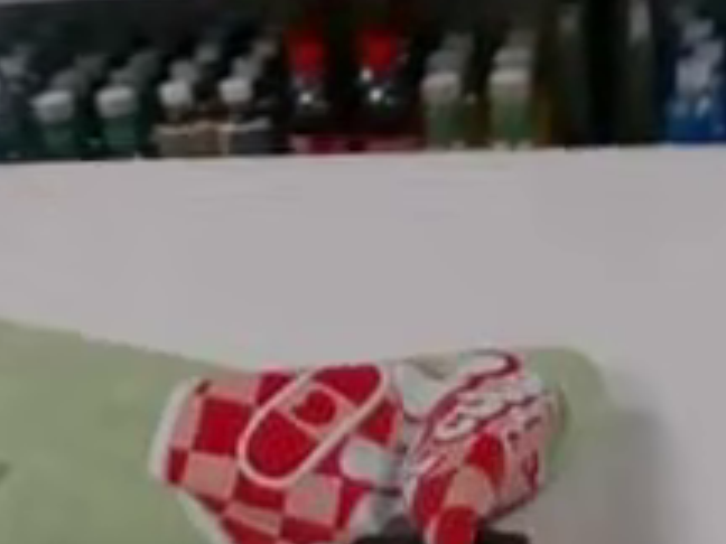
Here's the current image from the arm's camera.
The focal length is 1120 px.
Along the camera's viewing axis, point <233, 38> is 1.35 meters out.
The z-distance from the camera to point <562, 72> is 1.04 meters.
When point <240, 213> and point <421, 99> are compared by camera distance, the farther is point <421, 99>.
